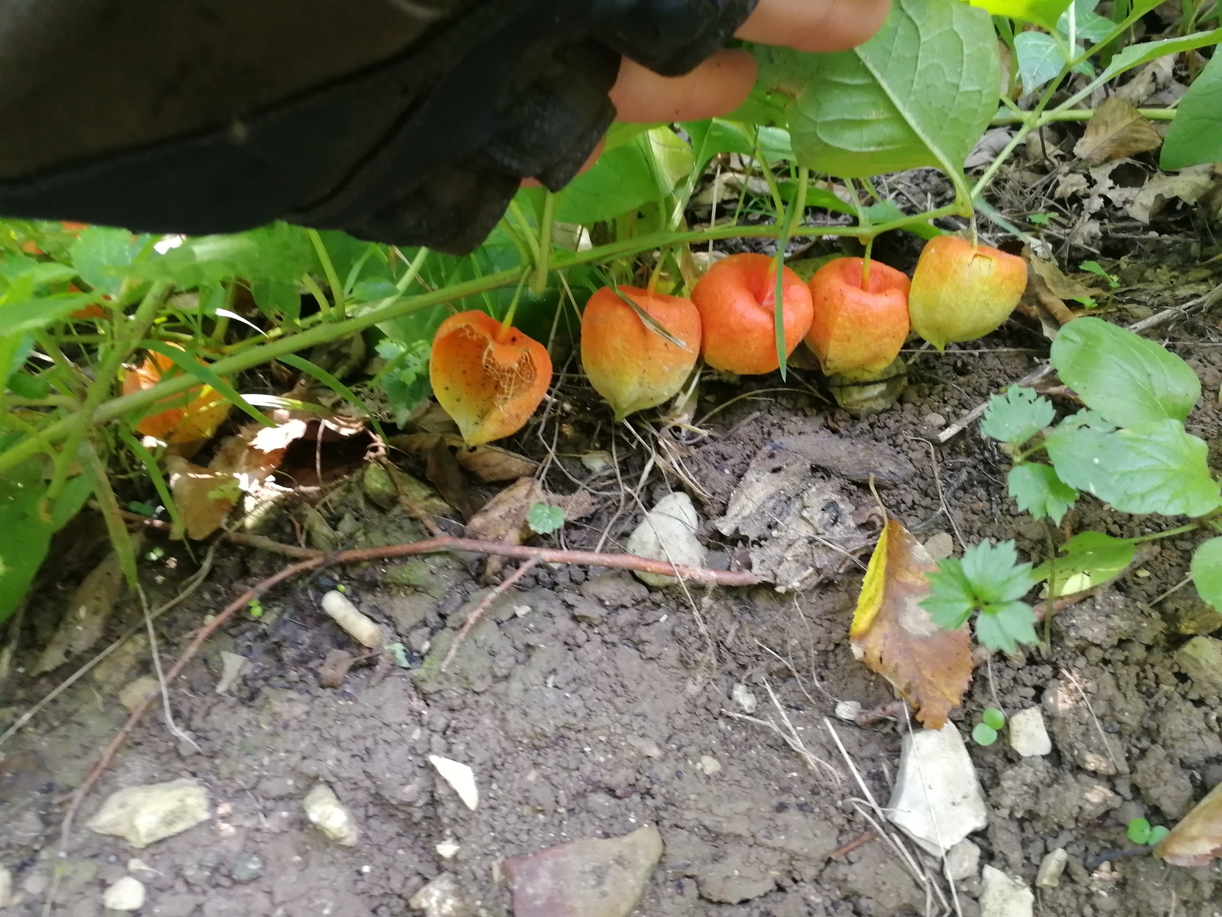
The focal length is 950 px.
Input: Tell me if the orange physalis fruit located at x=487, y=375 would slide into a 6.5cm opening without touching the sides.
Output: yep
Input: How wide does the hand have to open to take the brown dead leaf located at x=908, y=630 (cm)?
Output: 3.5cm wide.
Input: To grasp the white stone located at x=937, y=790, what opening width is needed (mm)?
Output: Looks like 26mm.
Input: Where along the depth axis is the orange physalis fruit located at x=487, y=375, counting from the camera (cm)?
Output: Roughly 32.6cm.
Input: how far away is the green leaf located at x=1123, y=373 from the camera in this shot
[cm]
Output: Estimated at 29.6cm.
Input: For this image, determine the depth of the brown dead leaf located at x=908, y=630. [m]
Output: The camera is 0.292m from the brown dead leaf located at x=908, y=630.
